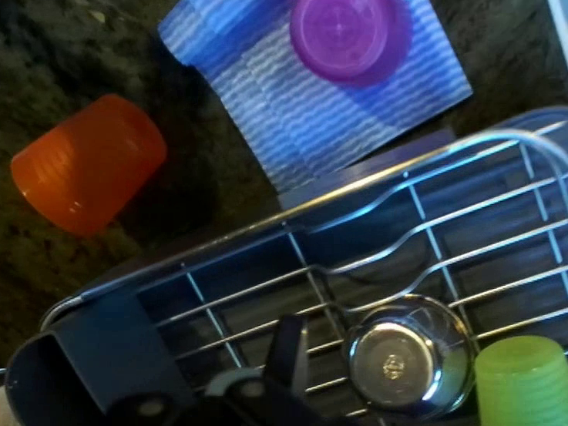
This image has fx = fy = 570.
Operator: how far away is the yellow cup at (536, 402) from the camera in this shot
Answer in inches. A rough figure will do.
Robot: 14in
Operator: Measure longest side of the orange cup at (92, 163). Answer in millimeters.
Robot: 101mm
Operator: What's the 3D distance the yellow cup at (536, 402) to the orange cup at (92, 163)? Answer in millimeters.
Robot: 328mm
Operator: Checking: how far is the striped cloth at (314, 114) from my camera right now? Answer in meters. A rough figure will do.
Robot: 0.40m
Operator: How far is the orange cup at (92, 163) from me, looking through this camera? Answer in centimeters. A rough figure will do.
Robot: 38cm
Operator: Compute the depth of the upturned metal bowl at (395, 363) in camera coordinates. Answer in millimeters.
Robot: 343mm
